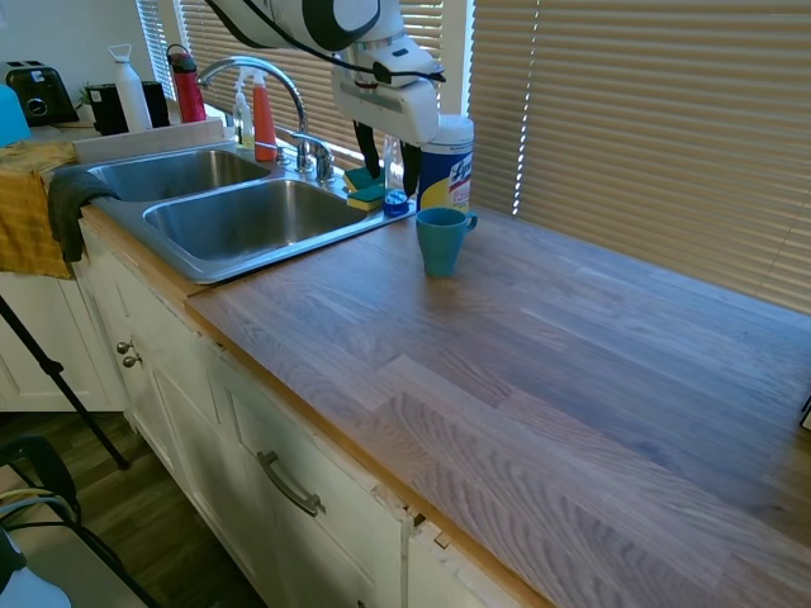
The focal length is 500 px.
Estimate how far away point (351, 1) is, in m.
0.516
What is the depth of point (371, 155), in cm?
77.0
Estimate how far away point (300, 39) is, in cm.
53.6
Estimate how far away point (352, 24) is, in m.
0.527
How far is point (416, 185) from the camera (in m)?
0.737
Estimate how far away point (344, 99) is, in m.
0.728
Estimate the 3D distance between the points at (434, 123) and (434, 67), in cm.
6.5
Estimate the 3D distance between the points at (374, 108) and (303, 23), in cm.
18.0
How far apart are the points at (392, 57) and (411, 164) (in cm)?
14.5
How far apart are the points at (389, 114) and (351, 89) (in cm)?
8.9
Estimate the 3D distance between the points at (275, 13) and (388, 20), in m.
0.138
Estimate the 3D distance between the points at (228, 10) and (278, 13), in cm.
7.3
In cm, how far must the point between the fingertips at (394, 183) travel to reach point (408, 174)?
6.7
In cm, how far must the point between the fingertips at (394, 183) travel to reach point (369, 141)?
7.3
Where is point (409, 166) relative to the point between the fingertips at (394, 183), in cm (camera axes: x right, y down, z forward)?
2.3, -0.6, -7.1
